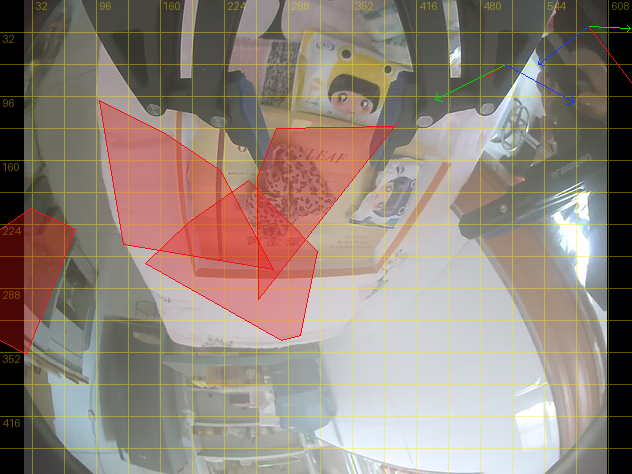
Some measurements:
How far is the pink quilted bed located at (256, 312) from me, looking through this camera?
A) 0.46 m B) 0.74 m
A)
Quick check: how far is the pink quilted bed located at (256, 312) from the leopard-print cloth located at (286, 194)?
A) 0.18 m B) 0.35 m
B)
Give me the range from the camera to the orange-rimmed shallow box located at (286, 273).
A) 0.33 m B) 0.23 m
A)
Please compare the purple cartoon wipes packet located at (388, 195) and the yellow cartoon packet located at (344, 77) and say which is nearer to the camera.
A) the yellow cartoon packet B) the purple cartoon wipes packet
A)
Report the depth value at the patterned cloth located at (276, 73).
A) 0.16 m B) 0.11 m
A)
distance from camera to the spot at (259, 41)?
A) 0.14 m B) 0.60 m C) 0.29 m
A)
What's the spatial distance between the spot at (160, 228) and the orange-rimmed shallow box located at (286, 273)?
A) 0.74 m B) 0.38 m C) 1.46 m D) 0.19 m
D)
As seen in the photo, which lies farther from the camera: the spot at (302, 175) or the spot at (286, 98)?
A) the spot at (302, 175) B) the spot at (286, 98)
A)
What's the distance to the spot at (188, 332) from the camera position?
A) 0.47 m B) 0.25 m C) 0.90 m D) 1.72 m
A)
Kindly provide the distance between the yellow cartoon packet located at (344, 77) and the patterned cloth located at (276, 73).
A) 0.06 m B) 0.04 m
A)
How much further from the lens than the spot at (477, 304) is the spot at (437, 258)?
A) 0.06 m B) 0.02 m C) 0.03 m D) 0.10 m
D)
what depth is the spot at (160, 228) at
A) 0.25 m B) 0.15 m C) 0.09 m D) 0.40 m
A)
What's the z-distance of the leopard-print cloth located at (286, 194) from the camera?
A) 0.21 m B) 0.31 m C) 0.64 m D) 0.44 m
A)
